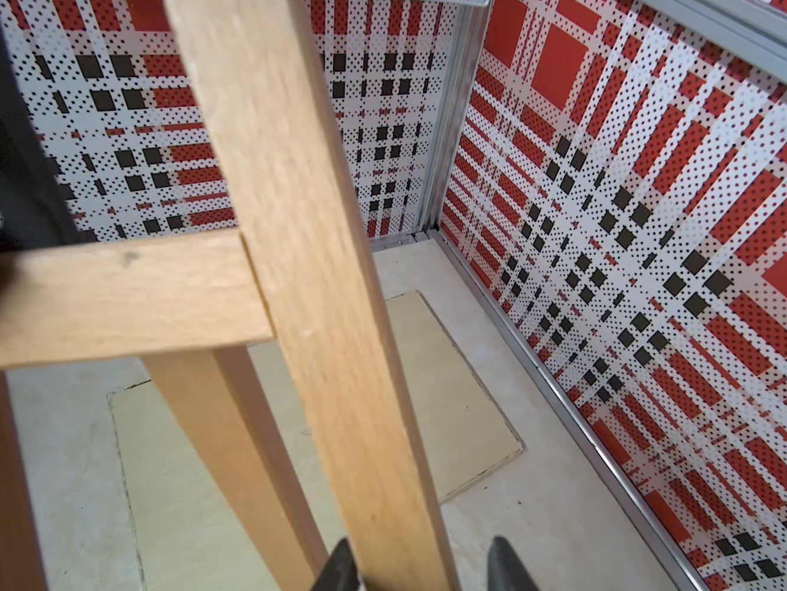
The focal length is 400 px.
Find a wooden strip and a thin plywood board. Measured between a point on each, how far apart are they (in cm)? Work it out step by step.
Wooden strip: pixel (243, 32), depth ≈ 5.7 cm
Thin plywood board: pixel (208, 581), depth ≈ 41.2 cm
Offset across the image ≈ 33.6 cm
Depth offset = 41.2 - 5.7 = 35.5 cm
Distance = √(offset across the image² + depth offset²) = √(33.6² + 35.5²) = 48.9 cm
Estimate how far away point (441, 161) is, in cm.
74.2
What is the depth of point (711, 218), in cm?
41.2
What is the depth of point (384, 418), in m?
0.072
